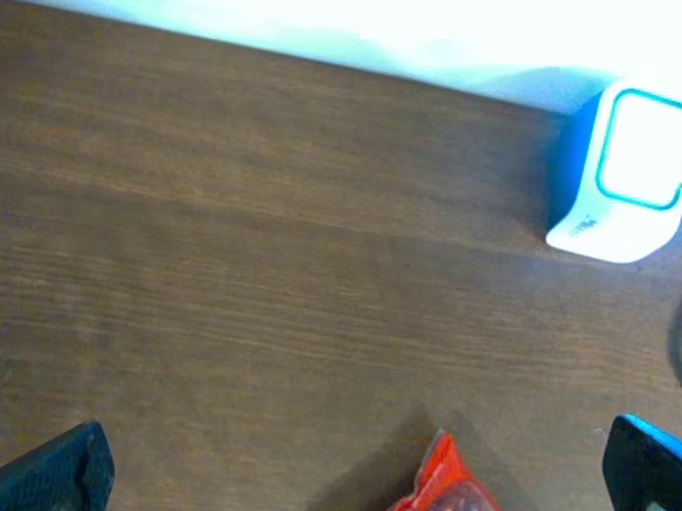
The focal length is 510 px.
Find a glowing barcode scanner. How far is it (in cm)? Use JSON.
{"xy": [617, 174], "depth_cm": 38.3}
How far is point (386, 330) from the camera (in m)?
0.39
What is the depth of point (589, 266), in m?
0.44
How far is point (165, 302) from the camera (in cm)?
36.4
